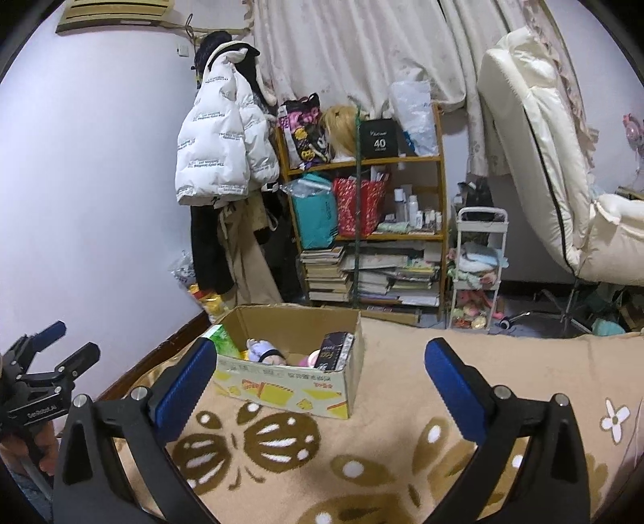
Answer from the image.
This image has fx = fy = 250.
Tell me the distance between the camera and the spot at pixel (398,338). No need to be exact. approximately 48 centimetres
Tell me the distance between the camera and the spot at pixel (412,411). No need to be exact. approximately 31 centimetres
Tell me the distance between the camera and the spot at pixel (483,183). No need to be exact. approximately 68 centimetres
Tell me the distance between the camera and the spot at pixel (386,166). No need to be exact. approximately 100 centimetres
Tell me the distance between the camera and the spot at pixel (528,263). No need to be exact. approximately 102 centimetres
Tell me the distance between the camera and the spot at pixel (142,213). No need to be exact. approximately 99 centimetres
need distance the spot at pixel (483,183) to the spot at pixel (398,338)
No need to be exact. approximately 62 centimetres
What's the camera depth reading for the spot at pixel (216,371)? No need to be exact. approximately 35 centimetres
